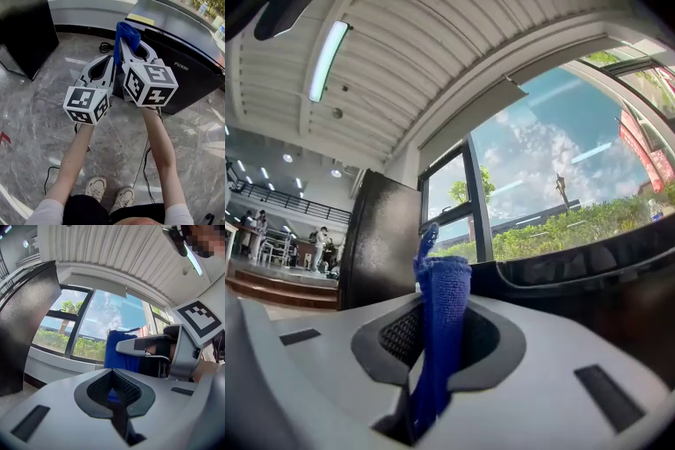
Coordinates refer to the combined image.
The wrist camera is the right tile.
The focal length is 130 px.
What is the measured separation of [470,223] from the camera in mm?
1199

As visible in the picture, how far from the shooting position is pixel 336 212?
5948 mm

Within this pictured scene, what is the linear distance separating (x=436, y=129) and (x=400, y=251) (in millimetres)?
2062

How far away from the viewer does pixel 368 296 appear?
53.1cm

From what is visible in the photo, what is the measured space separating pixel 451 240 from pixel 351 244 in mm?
922

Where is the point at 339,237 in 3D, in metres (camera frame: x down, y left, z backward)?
(0.701, 6.018, -5.878)

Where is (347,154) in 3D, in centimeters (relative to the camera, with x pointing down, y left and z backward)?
(-153.8, 217.6, -217.9)

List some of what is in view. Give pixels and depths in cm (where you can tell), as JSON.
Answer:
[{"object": "cloth", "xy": [441, 307]}, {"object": "fridge", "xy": [379, 242], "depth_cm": 64.7}]

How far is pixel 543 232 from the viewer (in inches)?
30.65

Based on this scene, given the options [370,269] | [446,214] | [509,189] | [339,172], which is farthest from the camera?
[339,172]

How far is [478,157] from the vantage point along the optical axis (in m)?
1.314

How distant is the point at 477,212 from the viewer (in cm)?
107.1

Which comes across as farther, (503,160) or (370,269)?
(503,160)

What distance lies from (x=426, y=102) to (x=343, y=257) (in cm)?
245.9

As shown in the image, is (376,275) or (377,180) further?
(377,180)

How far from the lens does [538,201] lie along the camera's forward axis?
33.12 inches

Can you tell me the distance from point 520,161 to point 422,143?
1.806 meters

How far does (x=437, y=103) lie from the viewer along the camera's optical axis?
155.2cm
